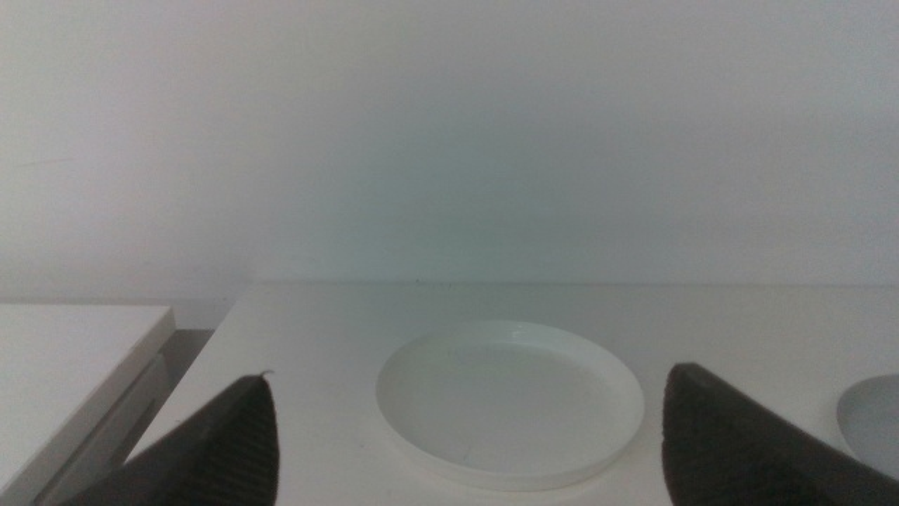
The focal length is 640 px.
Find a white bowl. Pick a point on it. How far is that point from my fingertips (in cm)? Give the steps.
Where the fingertips would meet: pixel (470, 419), depth ~ 11.9 cm
White bowl: pixel (512, 402), depth ~ 46.2 cm
Forward = object depth - fingertip depth = 46.2 - 11.9 = 34.3 cm
Right of the fingertips ~ 4.2 cm
Down from the fingertips ~ 7.7 cm
Total distance = sqrt(forward**2 + right**2 + down**2) = sqrt(34.3**2 + 4.2**2 + 7.7**2) = 35.4 cm
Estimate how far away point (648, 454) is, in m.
0.413
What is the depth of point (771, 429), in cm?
9.1
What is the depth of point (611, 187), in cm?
62.1
